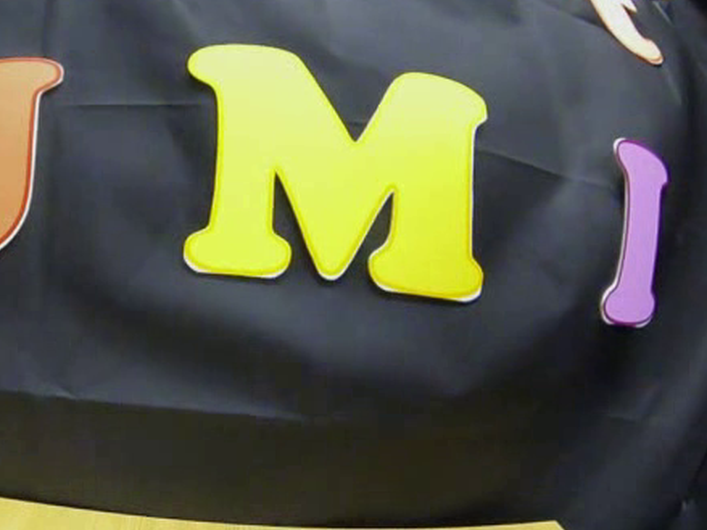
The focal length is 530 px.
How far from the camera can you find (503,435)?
2.161 ft

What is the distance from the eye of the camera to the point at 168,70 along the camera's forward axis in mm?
493

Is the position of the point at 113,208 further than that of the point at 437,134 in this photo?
No

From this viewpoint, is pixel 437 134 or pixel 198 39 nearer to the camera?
pixel 198 39

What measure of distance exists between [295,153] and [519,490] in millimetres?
587

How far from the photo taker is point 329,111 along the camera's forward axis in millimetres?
541

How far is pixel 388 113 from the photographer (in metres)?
0.563

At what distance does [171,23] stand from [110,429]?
521 mm

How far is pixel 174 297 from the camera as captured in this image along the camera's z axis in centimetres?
49.6

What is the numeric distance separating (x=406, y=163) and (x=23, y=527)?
2.157ft

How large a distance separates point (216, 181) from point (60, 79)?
210mm

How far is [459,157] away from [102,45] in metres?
0.408

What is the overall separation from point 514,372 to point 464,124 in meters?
0.338

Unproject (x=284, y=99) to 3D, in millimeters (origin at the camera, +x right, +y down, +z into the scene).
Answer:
(-53, -197, 524)

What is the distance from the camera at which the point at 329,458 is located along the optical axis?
57.6 cm

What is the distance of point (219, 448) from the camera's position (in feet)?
1.729

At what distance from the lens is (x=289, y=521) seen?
0.584m

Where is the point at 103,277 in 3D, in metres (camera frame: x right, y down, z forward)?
(-0.247, 0.010, 0.473)

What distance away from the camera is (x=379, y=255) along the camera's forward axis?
1.851 ft

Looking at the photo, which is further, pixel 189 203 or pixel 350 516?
pixel 350 516

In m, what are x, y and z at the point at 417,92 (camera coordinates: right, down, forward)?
(0.097, -0.223, 0.575)
